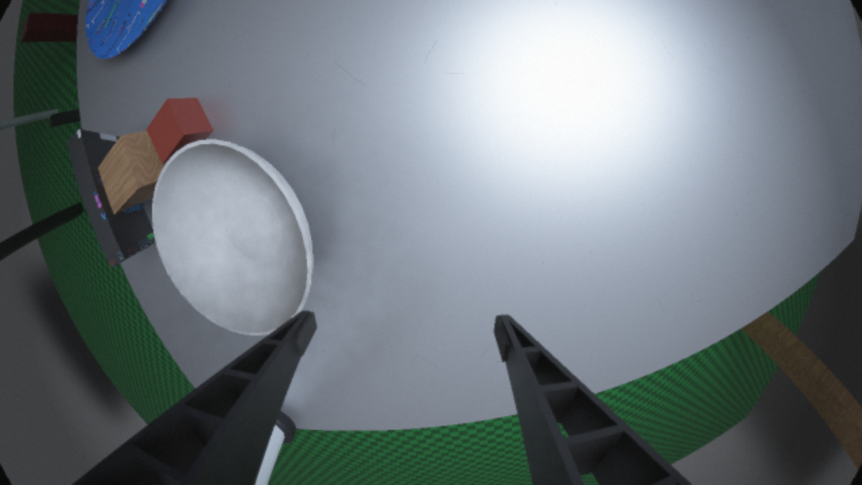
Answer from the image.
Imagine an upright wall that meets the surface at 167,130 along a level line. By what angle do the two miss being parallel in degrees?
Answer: 90
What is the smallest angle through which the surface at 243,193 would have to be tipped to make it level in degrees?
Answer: 3
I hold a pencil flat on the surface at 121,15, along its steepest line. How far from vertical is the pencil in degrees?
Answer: 90
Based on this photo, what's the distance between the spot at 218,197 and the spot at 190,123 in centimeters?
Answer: 7
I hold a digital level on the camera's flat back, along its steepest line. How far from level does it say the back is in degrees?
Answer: 22
